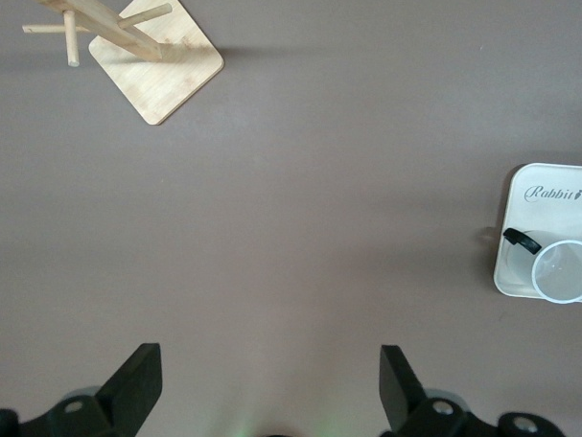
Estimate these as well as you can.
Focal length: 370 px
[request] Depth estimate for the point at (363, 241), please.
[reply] 24.5 in
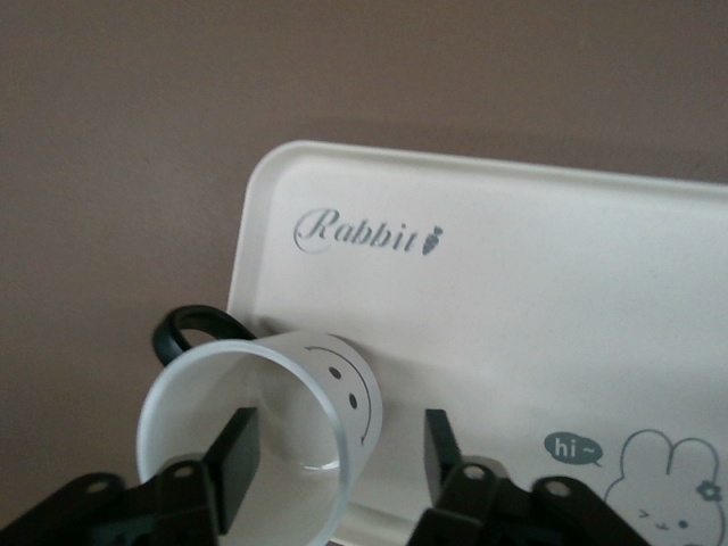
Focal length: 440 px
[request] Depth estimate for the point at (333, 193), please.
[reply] 10.1 in
